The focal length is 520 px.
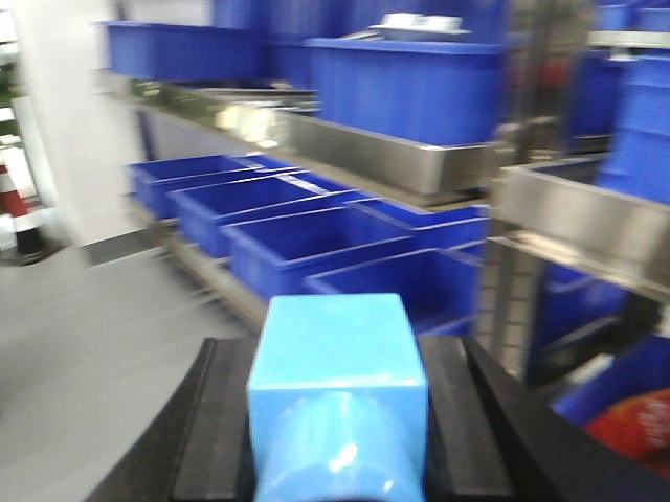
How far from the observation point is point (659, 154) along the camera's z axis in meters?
0.603

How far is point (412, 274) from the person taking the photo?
1.467 m

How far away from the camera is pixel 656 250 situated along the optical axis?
22.81 inches

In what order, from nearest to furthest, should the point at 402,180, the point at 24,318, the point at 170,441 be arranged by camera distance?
1. the point at 170,441
2. the point at 402,180
3. the point at 24,318

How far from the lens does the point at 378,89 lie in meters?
0.893

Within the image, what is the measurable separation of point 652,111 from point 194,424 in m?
0.668

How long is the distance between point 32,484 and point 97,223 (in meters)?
1.287

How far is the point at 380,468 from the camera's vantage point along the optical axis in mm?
78

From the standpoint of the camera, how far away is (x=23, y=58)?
2047 millimetres

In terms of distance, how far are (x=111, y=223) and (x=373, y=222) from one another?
1367 millimetres

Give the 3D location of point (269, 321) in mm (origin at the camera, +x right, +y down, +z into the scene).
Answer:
(-14, 19, 110)

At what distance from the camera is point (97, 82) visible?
207.7 centimetres

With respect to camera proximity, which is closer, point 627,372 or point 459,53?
point 459,53

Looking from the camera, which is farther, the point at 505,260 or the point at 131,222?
the point at 131,222

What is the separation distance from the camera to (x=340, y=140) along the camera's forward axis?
0.942 meters

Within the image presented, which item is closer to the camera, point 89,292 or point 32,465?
point 32,465

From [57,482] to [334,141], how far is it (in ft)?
3.763

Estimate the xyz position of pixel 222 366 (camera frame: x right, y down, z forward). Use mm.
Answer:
(-22, 26, 103)

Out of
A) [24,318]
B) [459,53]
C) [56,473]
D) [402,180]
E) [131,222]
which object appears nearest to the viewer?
[459,53]

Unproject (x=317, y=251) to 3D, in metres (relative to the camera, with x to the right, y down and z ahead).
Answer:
(-0.054, 0.059, 1.742)

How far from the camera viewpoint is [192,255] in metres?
1.736

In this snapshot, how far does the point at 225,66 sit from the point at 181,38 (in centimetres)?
18.7

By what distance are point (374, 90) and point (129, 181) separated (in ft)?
5.275
